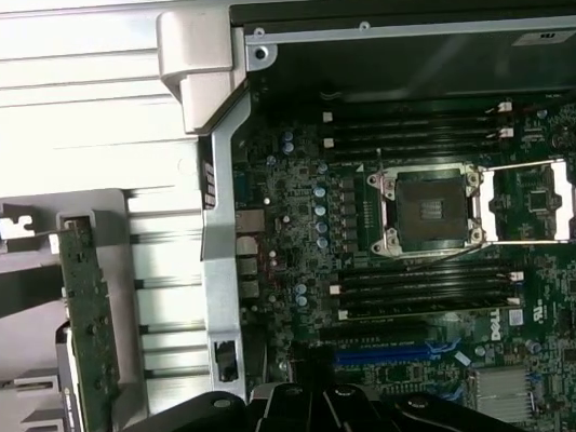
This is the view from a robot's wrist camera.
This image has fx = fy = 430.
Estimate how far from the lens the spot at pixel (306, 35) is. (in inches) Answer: 8.0 inches
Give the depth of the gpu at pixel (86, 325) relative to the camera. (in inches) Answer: 11.8 inches
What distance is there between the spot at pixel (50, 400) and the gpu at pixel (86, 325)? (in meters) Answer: 0.113 meters
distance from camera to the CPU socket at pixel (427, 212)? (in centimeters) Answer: 35.1 centimeters
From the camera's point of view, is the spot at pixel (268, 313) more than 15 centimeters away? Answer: yes
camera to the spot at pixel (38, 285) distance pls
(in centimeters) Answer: 32.8 centimeters
